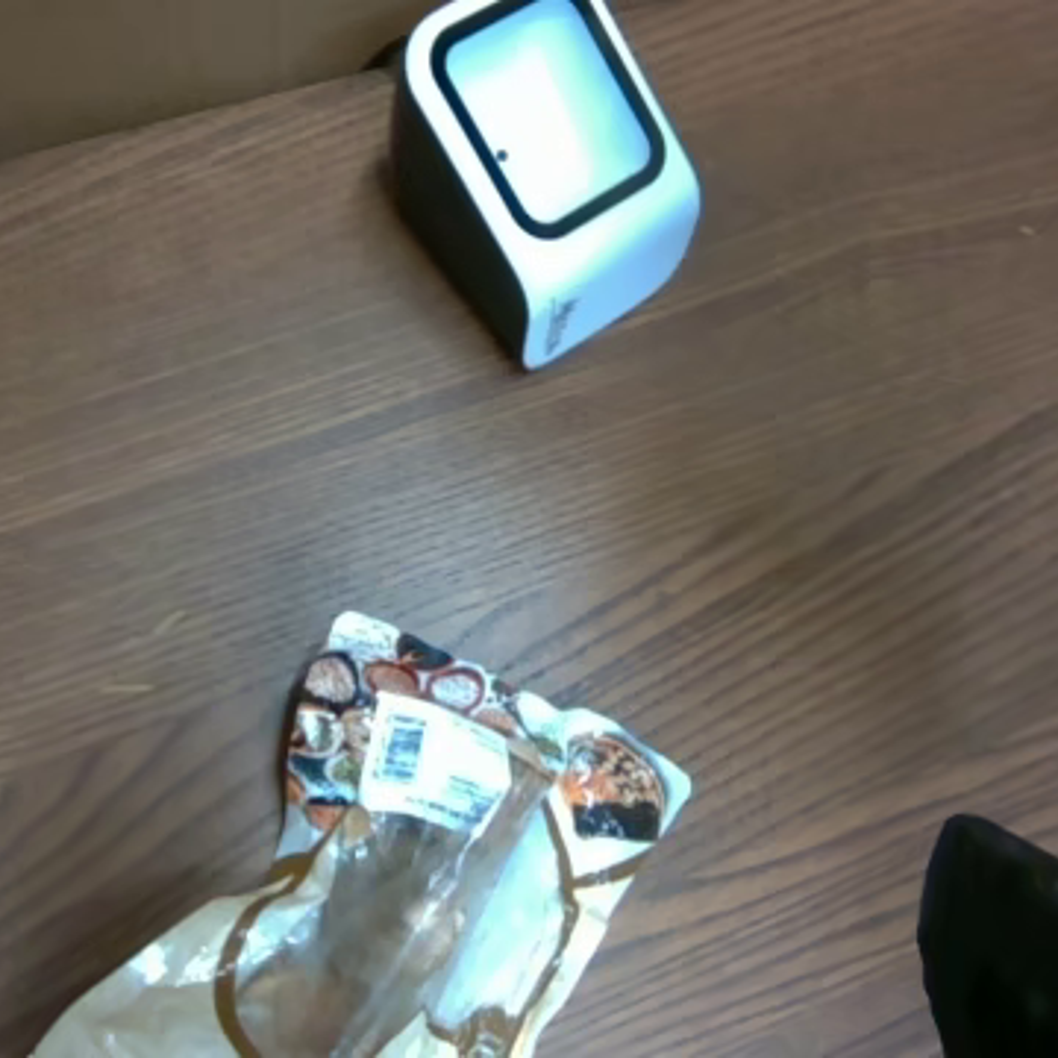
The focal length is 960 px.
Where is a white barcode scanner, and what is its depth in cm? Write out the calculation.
Position in the image: (548, 189)
Endpoints: (417, 232), (651, 91)
Size in pixels = sqrt((651 - 417)**2 + (232 - 91)**2) = 273 px
True size ~ 10.7 cm
Depth = focal length * true size / size in pixels = 960 * 10.7 / 273 = 37.6 cm
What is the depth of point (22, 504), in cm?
37.2
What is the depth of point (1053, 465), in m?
0.42
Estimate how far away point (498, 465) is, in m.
0.40
